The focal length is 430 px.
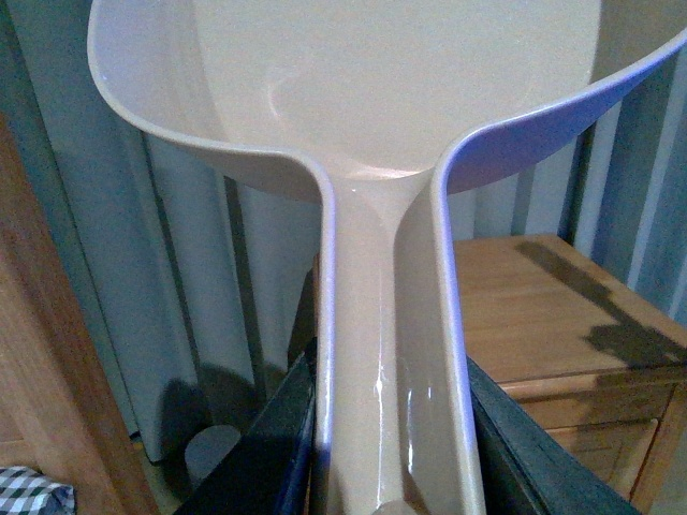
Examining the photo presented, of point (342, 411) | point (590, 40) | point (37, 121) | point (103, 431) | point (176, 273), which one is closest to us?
point (342, 411)

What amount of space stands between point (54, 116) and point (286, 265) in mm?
447

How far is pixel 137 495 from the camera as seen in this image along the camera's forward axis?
503 mm

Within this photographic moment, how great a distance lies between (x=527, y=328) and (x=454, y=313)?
0.565 metres

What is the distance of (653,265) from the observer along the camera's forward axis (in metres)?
0.880

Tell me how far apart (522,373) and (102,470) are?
1.555ft

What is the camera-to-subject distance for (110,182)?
744 millimetres

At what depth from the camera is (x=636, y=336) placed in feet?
1.820

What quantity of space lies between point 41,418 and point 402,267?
0.442 m

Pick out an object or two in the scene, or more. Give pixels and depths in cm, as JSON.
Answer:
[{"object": "pale beige dustpan", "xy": [366, 118], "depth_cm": 18.0}]

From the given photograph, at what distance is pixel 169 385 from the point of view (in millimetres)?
938

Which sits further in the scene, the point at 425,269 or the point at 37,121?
the point at 37,121

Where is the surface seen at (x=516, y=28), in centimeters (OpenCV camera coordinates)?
(7.1, -9.6, 17.4)

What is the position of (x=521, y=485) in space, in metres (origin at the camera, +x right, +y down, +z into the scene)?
(0.026, 0.032, 0.061)

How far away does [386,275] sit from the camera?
0.106 meters

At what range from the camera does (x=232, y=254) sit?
83.8 cm

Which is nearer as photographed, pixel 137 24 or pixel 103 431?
pixel 137 24

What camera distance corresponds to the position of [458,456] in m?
0.070
